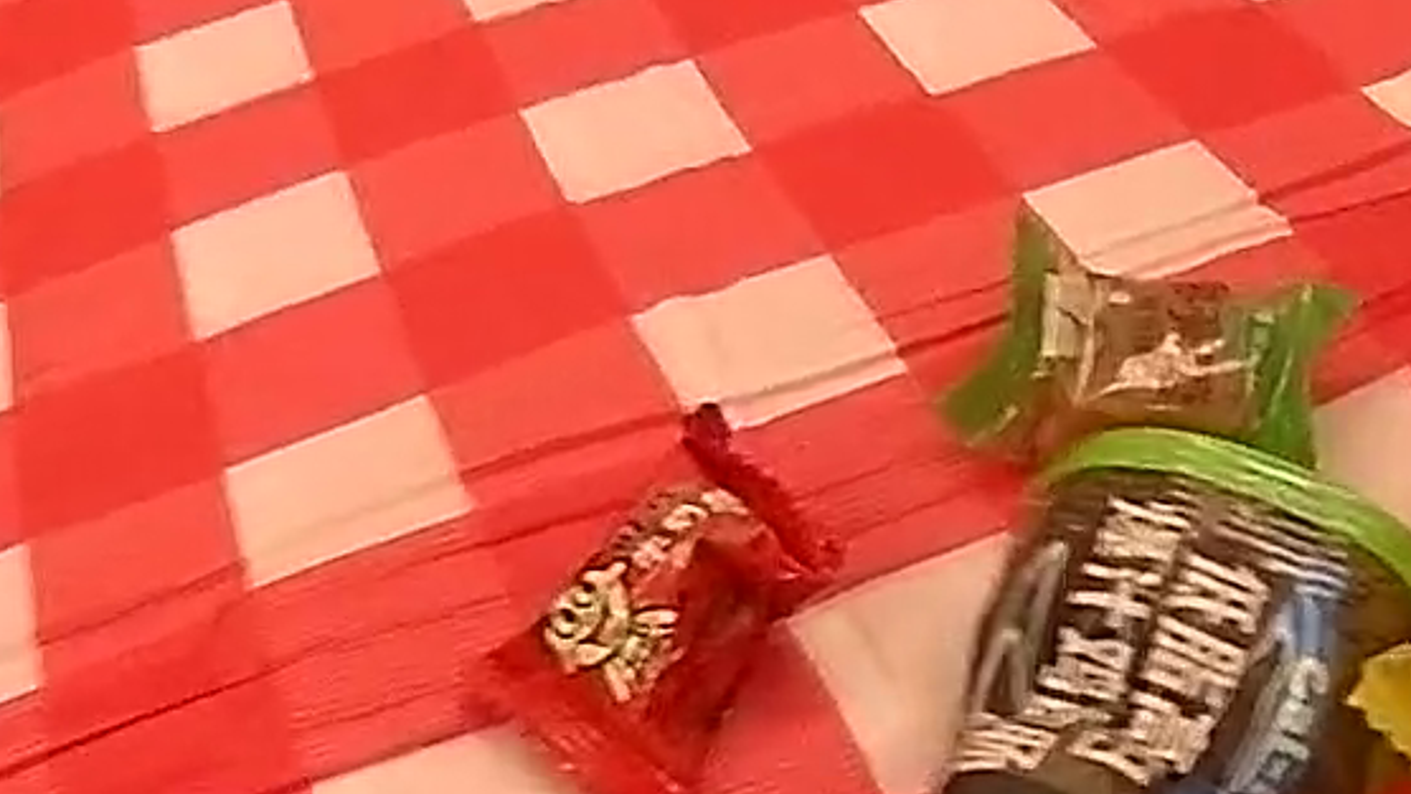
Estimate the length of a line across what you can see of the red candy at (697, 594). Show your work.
Real size ≈ 3.7 cm
Edge pixels: (560, 769), (781, 488)
Size in the image = √((781 − 560)² + (769 − 488)²) = 357 px
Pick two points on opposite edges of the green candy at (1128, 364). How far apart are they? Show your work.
Real size ≈ 3.7 cm
Edge pixels: (993, 331), (1313, 410)
Size in the image = √((1313 − 993)² + (410 − 331)²) = 330 px
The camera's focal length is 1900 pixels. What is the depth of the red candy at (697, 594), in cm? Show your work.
Distance from the camera = focal length × real size / size in the image = 1900 × 3.7 / 357 = 19.7 cm
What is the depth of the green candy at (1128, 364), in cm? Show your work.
Distance from the camera = focal length × real size / size in the image = 1900 × 3.7 / 330 = 21.3 cm
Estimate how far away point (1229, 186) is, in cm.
25.0
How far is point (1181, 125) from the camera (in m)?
0.261
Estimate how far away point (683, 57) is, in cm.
27.8
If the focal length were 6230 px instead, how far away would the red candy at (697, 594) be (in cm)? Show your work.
Distance from the camera = focal length × real size / size in the image = 6230 × 3.7 / 357 = 64.6 cm
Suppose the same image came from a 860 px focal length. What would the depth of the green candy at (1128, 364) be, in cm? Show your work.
Distance from the camera = focal length × real size / size in the image = 860 × 3.7 / 330 = 9.6 cm
